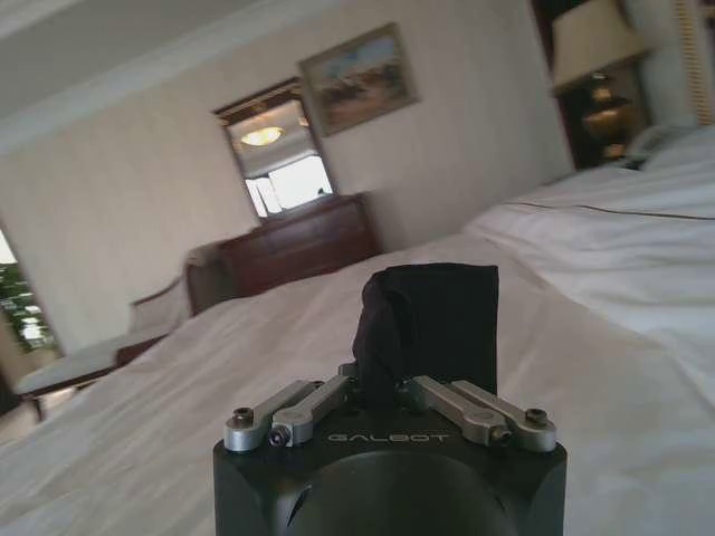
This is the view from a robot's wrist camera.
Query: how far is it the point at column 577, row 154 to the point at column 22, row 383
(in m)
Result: about 4.54 metres
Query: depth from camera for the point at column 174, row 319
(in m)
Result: about 3.24 metres
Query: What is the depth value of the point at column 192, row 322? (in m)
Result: about 1.54 metres
